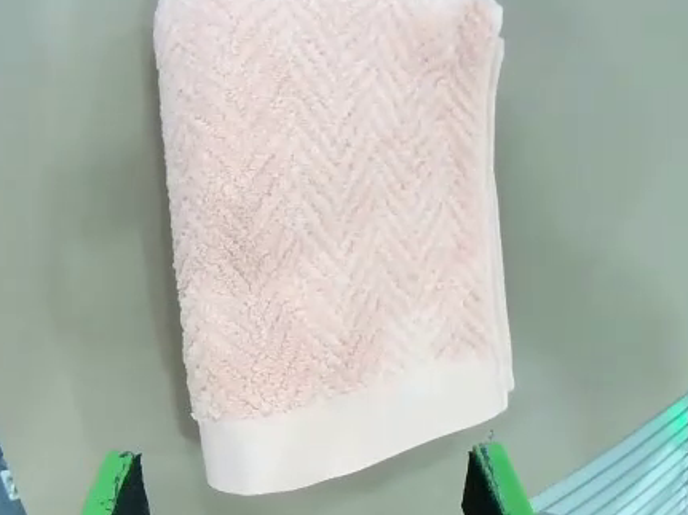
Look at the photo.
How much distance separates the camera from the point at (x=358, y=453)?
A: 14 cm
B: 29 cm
B
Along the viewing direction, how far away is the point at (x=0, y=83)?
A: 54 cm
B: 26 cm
B
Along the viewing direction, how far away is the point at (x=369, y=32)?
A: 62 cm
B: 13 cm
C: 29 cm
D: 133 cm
C
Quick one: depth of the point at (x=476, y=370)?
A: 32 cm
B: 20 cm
A
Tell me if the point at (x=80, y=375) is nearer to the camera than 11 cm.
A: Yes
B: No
B
